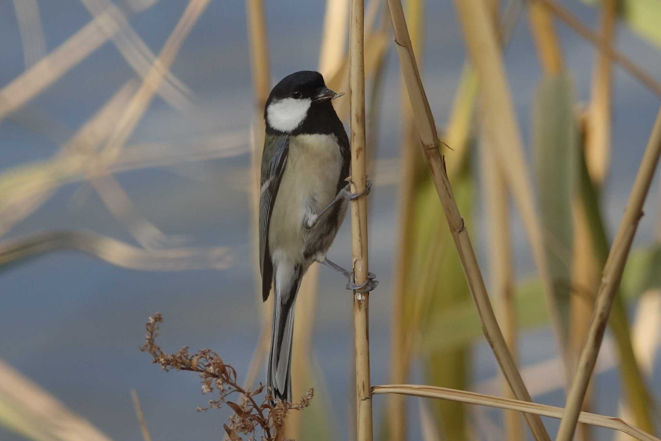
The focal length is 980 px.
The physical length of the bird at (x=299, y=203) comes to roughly 13.9 cm.
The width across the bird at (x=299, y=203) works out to 4.5 cm.
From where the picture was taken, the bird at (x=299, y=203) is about 41.6 cm away.
